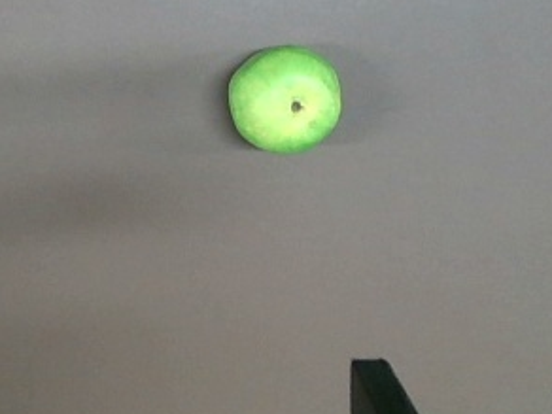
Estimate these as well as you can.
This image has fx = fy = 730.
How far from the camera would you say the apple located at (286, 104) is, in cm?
49.0cm
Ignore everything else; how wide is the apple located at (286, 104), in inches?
3.0in
